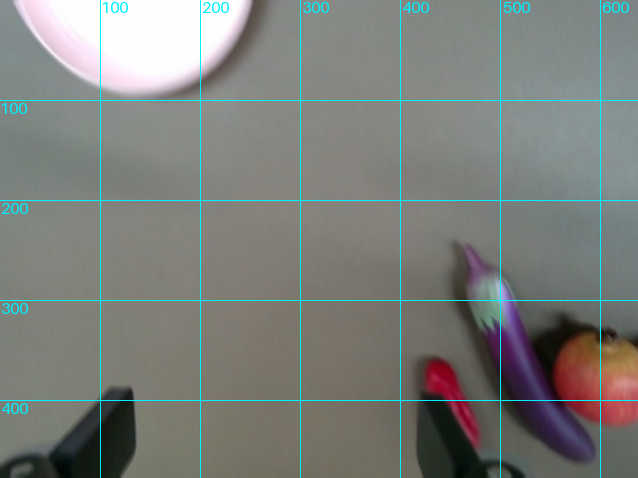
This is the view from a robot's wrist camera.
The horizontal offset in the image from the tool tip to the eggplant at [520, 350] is 0.201 meters right.
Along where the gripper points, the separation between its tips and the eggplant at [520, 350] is 0.259 meters.
